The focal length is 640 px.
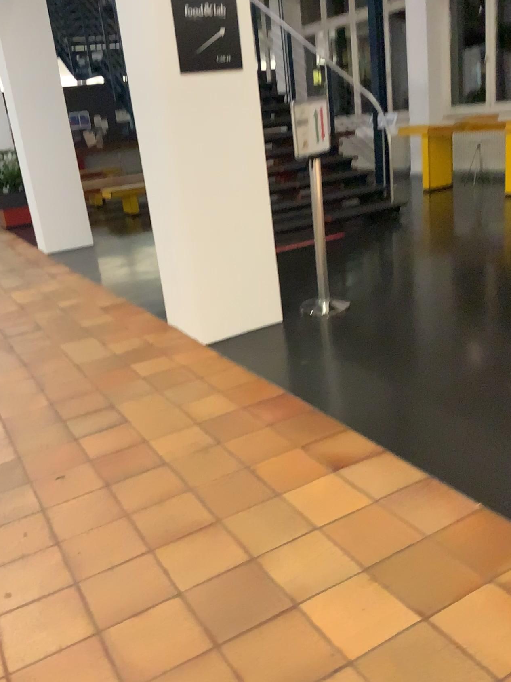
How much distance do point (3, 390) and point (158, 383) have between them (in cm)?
92

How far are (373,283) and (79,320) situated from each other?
6.98ft

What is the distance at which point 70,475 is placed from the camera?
8.77ft

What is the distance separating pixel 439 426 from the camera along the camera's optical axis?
2713mm

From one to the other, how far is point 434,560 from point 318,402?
47.4 inches

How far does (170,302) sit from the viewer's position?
4.30 meters

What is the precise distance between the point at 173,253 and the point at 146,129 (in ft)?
2.54

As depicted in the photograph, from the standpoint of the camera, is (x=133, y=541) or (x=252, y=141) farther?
(x=252, y=141)

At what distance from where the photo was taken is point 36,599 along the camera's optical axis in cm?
199

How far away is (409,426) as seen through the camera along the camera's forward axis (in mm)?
2753

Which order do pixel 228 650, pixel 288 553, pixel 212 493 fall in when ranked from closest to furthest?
pixel 228 650
pixel 288 553
pixel 212 493

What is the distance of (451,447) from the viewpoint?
254 centimetres

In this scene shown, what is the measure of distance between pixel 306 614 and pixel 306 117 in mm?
3002

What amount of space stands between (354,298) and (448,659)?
2.72m

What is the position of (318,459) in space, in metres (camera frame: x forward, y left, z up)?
(2.58, -0.25, -0.47)

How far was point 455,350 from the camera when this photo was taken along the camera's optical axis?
11.0 ft

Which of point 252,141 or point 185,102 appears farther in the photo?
point 252,141

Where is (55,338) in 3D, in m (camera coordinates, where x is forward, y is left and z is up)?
(4.38, 1.37, 0.02)

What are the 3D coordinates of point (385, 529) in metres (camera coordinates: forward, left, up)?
(2.12, -0.42, -0.62)

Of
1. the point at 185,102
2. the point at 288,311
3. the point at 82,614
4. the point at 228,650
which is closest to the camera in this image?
the point at 228,650

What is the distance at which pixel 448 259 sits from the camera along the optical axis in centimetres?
463

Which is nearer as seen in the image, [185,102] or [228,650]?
[228,650]

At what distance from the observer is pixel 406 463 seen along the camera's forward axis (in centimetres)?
249
